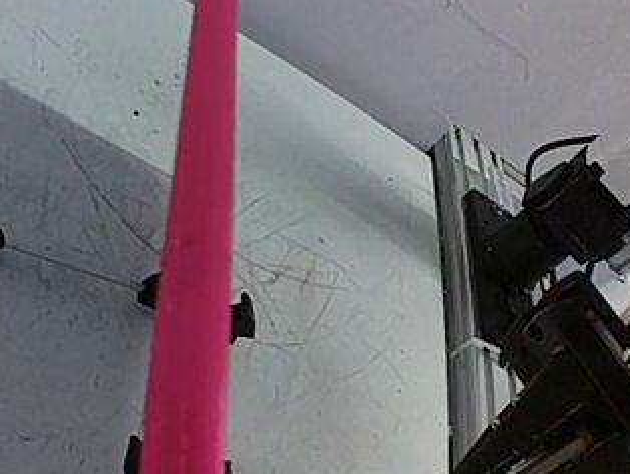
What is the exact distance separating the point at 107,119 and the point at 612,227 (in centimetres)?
41.2

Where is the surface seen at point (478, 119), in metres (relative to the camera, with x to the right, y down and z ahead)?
(0.187, -0.128, 0.754)

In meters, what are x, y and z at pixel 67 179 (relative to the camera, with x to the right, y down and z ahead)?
(-0.157, -0.035, 0.412)

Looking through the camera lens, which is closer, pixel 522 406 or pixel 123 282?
pixel 522 406

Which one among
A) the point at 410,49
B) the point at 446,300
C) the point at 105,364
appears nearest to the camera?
the point at 105,364

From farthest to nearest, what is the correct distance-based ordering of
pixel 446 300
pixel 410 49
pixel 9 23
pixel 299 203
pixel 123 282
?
pixel 410 49, pixel 446 300, pixel 299 203, pixel 9 23, pixel 123 282

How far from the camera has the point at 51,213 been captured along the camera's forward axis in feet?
1.28

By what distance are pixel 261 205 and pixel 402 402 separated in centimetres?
18.0

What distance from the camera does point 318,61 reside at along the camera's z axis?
715mm

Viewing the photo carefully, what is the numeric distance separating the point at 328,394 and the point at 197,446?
0.39 m

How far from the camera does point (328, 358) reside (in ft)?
1.52

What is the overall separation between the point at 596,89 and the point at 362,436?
0.50 metres

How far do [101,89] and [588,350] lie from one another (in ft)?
1.28

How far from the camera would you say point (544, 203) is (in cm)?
56.8

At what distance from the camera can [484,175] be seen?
74.7 centimetres

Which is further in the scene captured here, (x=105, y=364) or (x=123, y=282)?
(x=123, y=282)

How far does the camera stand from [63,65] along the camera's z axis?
1.557 ft

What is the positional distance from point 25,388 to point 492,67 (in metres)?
0.58

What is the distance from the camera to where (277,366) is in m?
0.43

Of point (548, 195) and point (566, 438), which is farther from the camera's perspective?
point (548, 195)

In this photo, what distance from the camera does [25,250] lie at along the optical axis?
0.36 meters

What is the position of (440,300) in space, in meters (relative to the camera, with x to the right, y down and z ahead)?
(0.109, 0.055, 0.587)

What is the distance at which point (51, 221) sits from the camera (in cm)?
38.4
